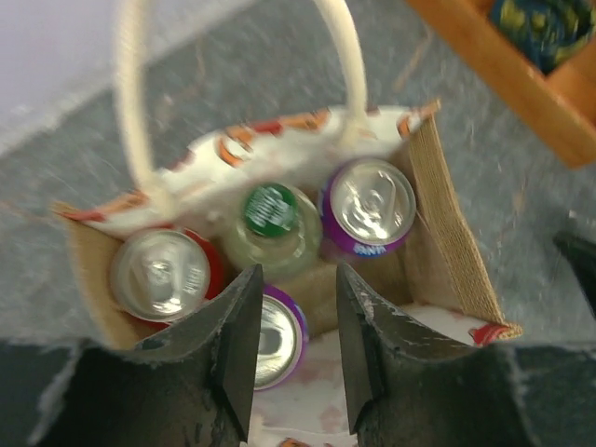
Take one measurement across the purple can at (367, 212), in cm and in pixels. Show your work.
Physical size: about 6.5 cm
Edges: (363, 158), (371, 257)
Apparent size = sqrt((371 - 363)^2 + (257 - 158)^2) = 99 px
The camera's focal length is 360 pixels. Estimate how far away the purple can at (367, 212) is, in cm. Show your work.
Depth = focal length * physical size / apparent size = 360 * 6.5 / 99 = 23.6 cm
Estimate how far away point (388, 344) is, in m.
0.07
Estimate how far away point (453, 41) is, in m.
0.38
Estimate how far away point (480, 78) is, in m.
0.38
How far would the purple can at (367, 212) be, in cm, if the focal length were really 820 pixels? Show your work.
Depth = focal length * physical size / apparent size = 820 * 6.5 / 99 = 53.8 cm
